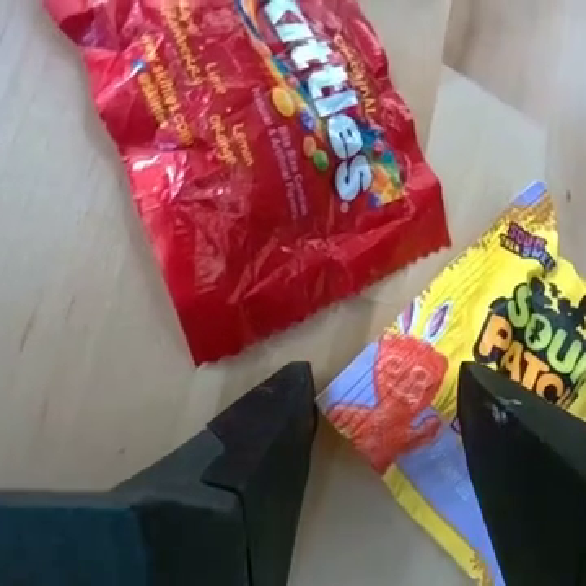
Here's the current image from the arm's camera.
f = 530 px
To place the red packet at (258, 114) at the yellow Sour Patch packet at (510, 314), would a person move it down or up in the picture? Down
In the wrist camera image, does the red packet at (258, 114) need to be moved right or left to be at the yellow Sour Patch packet at (510, 314)? Right
If the gripper moves 2 inches forward, will its fingertips undershoot the yellow Sour Patch packet at (510, 314)? Answer yes or no. No
